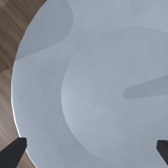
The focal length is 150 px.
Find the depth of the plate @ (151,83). About 6.1 in from the camera.
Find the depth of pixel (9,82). About 8.0 in from the camera.
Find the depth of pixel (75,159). About 6.9 in from the camera.
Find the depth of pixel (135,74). About 6.2 in from the camera.
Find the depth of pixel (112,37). About 6.4 in from the camera.
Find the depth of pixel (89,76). About 6.7 in from the camera.
